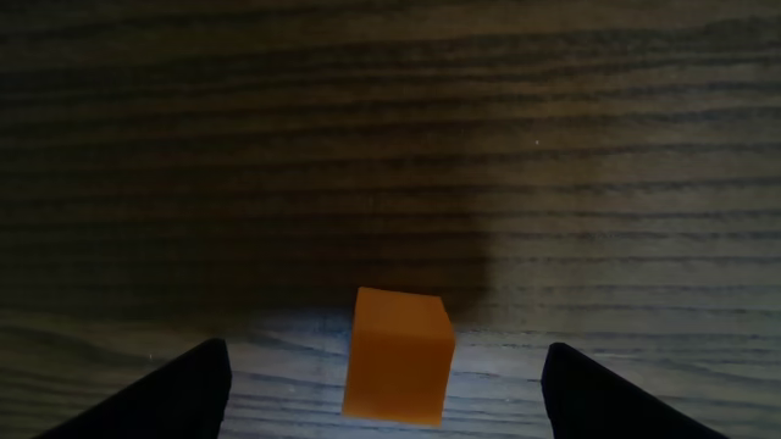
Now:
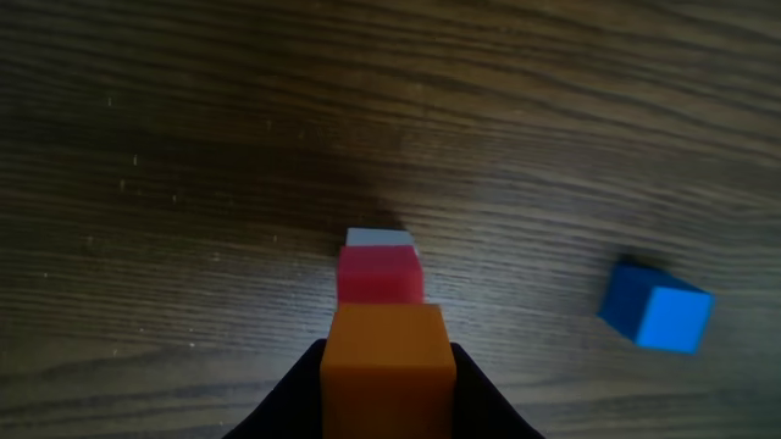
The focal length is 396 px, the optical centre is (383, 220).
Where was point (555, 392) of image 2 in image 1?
out of view
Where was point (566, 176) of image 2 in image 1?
out of view
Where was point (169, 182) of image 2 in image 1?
out of view
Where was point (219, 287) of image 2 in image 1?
out of view
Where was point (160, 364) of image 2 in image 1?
out of view
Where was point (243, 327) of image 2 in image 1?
out of view
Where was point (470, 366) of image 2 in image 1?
on the gripper
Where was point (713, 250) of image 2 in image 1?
out of view
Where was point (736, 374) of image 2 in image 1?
out of view
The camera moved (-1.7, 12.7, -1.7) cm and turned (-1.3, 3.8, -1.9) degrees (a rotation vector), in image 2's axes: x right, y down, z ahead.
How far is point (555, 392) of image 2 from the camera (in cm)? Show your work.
Same point in image 1: out of view, so can't triangulate
Depth by eye ≈ 18.9 cm
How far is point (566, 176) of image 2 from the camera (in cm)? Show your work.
Same point in image 1: out of view, so can't triangulate
Depth by eye ≈ 16.5 cm
